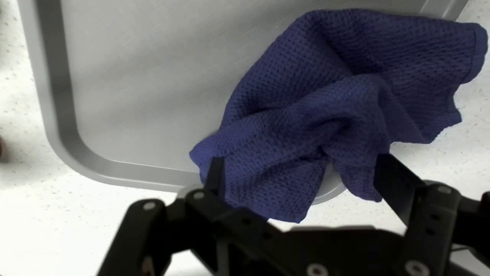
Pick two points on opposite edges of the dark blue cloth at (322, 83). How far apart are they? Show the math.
Physical size: about 12.3 cm
Endpoints: (277, 38), (388, 150)
Size in pixels = sqrt((388 - 277)^2 + (150 - 38)^2) = 158 px
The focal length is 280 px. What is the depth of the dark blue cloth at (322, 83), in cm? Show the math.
Depth = focal length * physical size / size in pixels = 280 * 12.3 / 158 = 21.8 cm
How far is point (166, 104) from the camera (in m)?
0.26
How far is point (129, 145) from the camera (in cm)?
28.0
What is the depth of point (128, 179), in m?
0.29
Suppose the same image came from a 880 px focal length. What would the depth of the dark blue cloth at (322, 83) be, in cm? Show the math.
Depth = focal length * physical size / size in pixels = 880 * 12.3 / 158 = 68.5 cm
